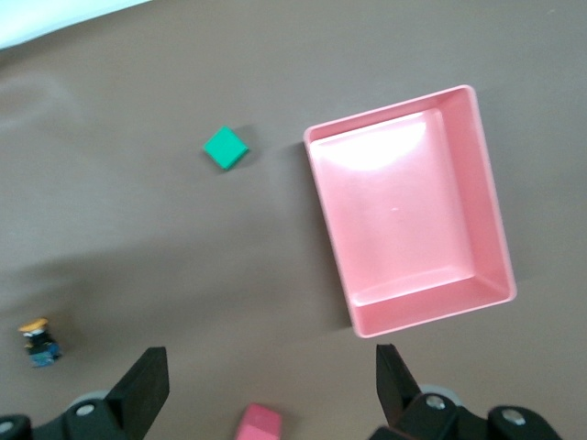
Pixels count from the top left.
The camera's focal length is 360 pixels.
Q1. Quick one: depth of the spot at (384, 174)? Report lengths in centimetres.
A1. 59.3 cm

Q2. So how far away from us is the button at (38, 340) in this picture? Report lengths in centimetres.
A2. 60.9 cm

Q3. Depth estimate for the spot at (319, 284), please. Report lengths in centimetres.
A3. 62.0 cm

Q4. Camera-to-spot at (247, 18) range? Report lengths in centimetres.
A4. 56.7 cm

